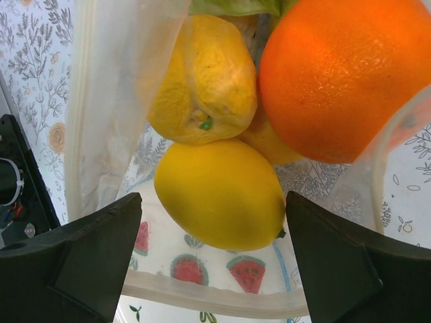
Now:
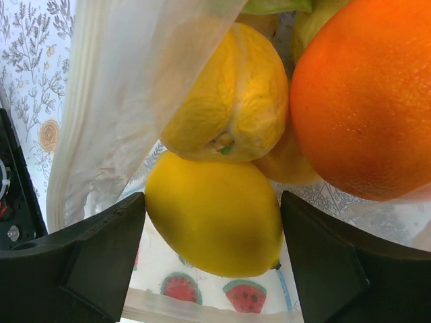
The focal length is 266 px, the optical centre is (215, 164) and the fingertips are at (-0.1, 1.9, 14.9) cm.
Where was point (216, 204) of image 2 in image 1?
[215, 182]
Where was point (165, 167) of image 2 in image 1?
[169, 157]
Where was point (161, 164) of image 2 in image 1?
[166, 156]
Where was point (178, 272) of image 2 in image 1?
[185, 253]
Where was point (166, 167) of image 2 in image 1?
[169, 158]
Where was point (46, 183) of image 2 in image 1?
[57, 182]
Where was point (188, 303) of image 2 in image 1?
[194, 284]
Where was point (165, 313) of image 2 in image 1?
[175, 293]
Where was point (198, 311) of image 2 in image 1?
[203, 291]
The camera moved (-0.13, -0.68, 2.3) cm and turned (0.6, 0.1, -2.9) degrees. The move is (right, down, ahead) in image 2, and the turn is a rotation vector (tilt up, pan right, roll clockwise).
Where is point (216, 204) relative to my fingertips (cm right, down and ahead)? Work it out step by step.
Same point in image 1: (215, 182)
Lens distortion: small
With the camera's turn undone = (215, 182) rotated by (-0.6, -0.1, 2.9) degrees = (214, 185)
Disparity in y = 185 - 204 = -19 px
Pixels from centre = 185 - 164 = 21 px
Depth = (focal length · move down - pixels from centre · move ahead) / disparity = (266 · (-0.68) - 21 · 2.3) / (-19) = (-180.88 - 48.3) / (-19) = -229.18 / (-19) = 12.1 cm
Right of the camera = (x - centre x) · depth / focal length = (216 - 215) · 12.1 / 266 = 0.0 cm
Down from the camera = (y - centre y) · depth / focal length = (204 - 164) · 12.1 / 266 = 1.8 cm
From the fingertips = (right, down, depth) - fingertips = (0.0, 1.8, 12.1) - (-0.1, 1.9, 14.9) = (0.1, -0.1, -2.8) cm
Is that point where the fingertips would close? no
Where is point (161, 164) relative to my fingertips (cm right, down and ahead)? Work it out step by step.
Same point in image 1: (166, 156)
Lens distortion: small
With the camera's turn undone = (166, 156) rotated by (-0.6, -0.1, 2.9) degrees = (166, 156)
Disparity in y = 156 - 164 = -8 px, too small to triangulate
Depth ≈ 13.7 cm
Right of the camera = (x - centre x) · depth / focal length = (161 - 215) · 13.7 / 266 = -2.8 cm
Down from the camera = (y - centre y) · depth / focal length = (164 - 164) · 13.7 / 266 = 0.0 cm
From the fingertips = (right, down, depth) - fingertips = (-2.8, 0.0, 13.7) - (-0.1, 1.9, 14.9) = (-2.7, -1.9, -1.2) cm
Is that point where the fingertips would close? no
